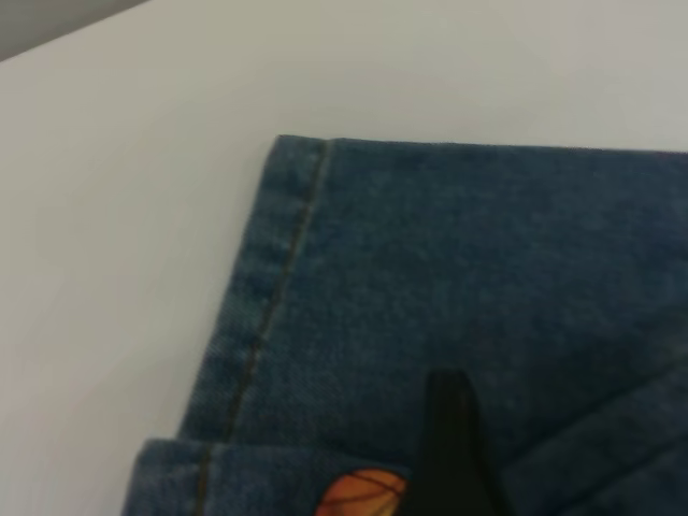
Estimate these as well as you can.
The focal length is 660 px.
> What's the distance to the spot at pixel (158,186) from the camera position?
(A) 23 millimeters
(B) 246 millimeters
(C) 51 millimeters
(D) 112 millimeters
(B) 246 millimeters
> closest to cam between the spot at pixel (535,20) and the spot at pixel (450,466)?
(A) the spot at pixel (535,20)
(B) the spot at pixel (450,466)
(B) the spot at pixel (450,466)
> How far are the spot at pixel (294,19) and the spot at pixel (450,466) from each other?
(A) 363 millimeters
(B) 221 millimeters
(C) 595 millimeters
(D) 975 millimeters
(B) 221 millimeters
> Depth to the spot at pixel (135,79), please.
(A) 276 millimeters
(B) 573 millimeters
(A) 276 millimeters
